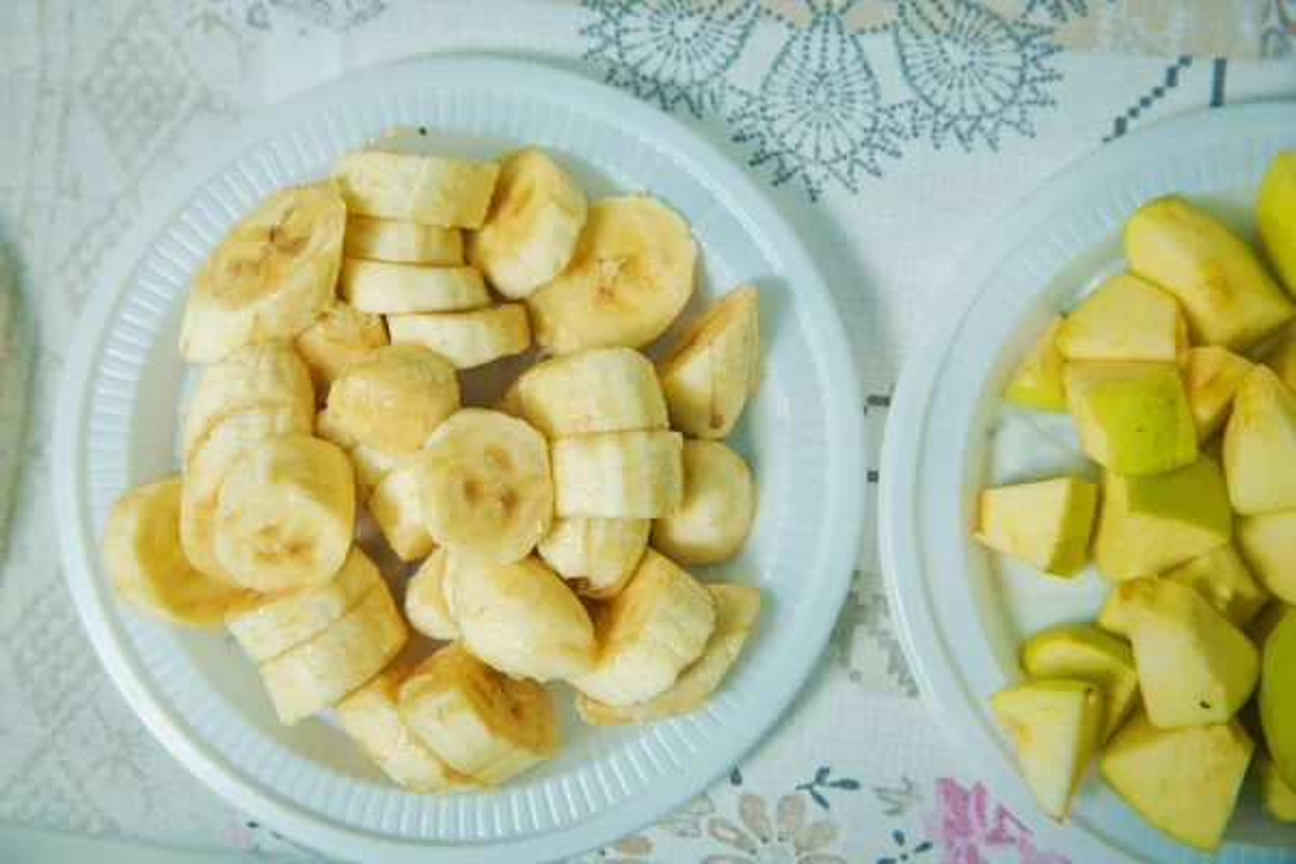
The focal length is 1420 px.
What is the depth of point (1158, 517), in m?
0.343
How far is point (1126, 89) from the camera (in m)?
0.377
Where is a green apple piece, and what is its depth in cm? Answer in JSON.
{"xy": [1206, 275], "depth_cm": 34.8}
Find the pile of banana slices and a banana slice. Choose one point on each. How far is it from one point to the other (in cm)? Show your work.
Pile of banana slices: at (452, 474), depth ~ 34.5 cm
Banana slice: at (266, 273), depth ~ 35.9 cm
Offset across the image ~ 7.0 cm
Depth offset = 35.9 - 34.5 = 1.4 cm
Distance = sqrt(offset across the image**2 + depth offset**2) = sqrt(7.0**2 + 1.4**2) = 7.1 cm
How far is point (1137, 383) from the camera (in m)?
0.342
